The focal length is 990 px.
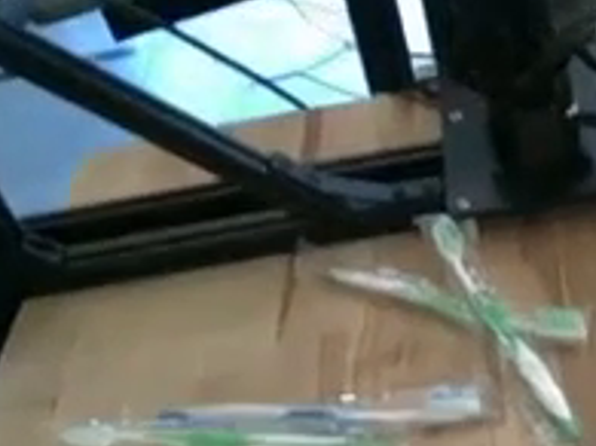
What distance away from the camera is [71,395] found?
1.992ft

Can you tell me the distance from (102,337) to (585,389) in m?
0.31

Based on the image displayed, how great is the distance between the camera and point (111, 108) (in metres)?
0.62

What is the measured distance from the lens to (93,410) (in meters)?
0.59

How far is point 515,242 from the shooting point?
60.6 cm

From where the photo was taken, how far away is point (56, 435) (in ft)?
1.91

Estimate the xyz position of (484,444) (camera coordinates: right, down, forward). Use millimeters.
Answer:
(94, 111, 482)

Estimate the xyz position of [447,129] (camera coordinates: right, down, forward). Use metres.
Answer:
(0.105, -0.064, 0.685)

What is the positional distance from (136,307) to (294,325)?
0.384 feet

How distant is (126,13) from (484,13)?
0.43 meters

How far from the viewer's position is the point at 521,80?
58.2 cm

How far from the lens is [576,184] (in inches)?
23.75

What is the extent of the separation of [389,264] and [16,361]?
0.788ft

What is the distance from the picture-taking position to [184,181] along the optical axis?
0.76 metres

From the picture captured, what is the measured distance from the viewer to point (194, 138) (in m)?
0.63

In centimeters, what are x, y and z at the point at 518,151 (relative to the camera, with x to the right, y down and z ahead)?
(13.9, -4.5, 61.7)
